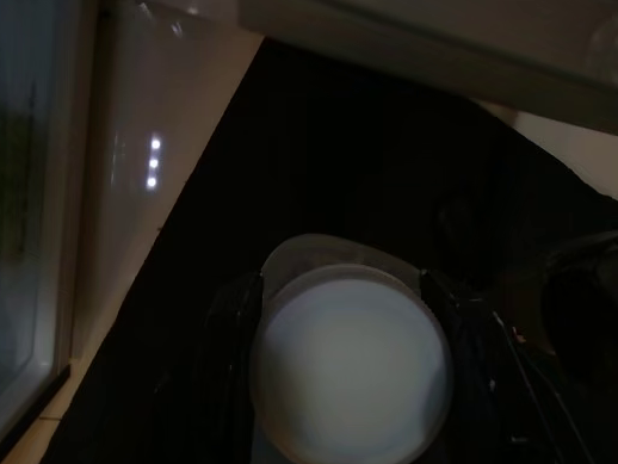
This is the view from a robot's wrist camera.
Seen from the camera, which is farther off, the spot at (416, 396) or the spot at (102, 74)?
the spot at (102, 74)
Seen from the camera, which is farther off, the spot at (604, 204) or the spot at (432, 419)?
the spot at (604, 204)
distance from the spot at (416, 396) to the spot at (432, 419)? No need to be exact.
around 5 millimetres
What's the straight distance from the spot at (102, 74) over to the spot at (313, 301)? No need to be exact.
around 552 millimetres
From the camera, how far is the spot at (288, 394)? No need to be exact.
around 84 millimetres
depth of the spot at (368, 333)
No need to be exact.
around 85 millimetres
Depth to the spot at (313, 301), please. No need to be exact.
around 86 millimetres
